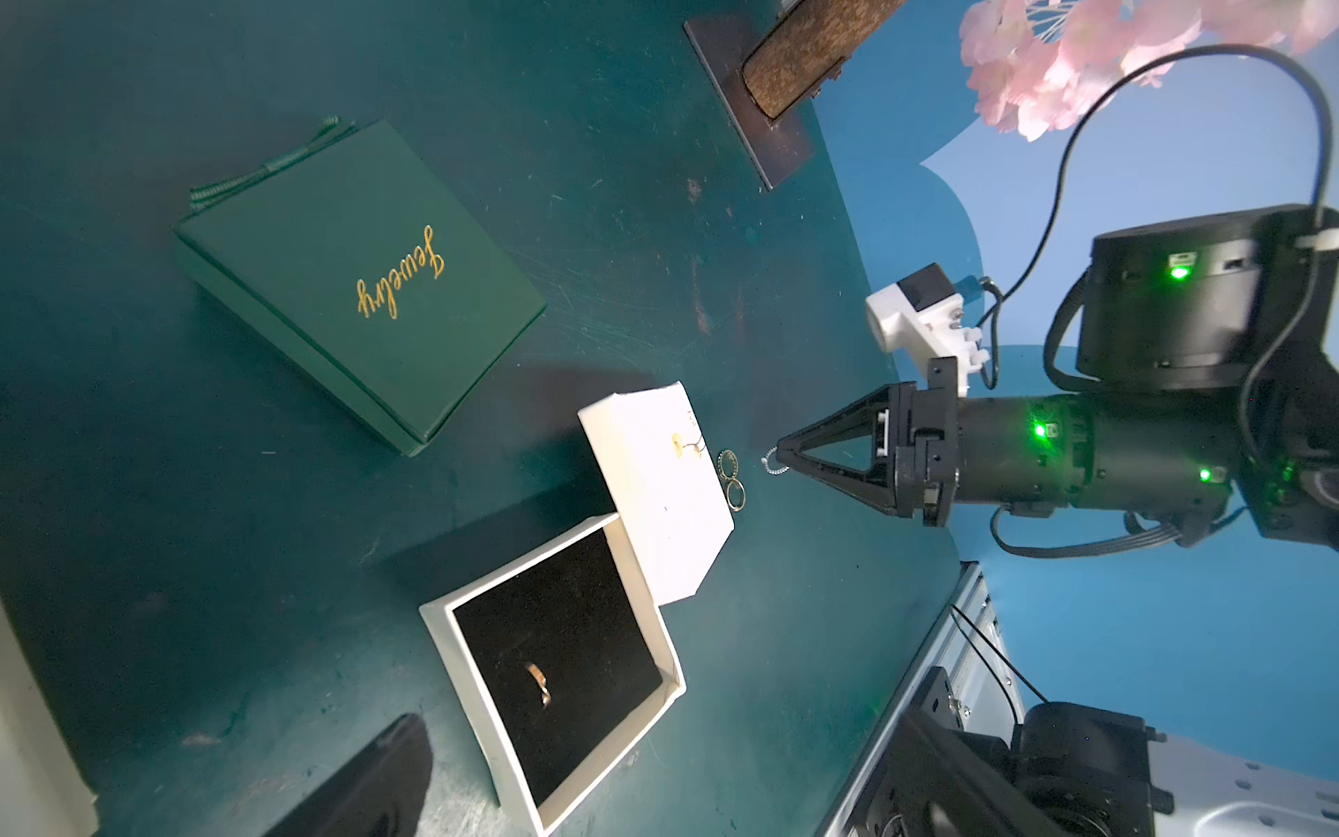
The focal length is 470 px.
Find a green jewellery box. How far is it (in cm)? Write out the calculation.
Location: (337, 245)
Edge pixels: (281, 351), (433, 175)
Apparent size = √((433 - 281)² + (351 - 175)²) = 233 px
True size ≈ 8.1 cm
Depth = focal length · true size / apparent size = 470 · 8.1 / 233 = 16.3 cm
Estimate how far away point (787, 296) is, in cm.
41.0
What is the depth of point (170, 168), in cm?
15.5
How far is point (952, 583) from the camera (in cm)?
53.0
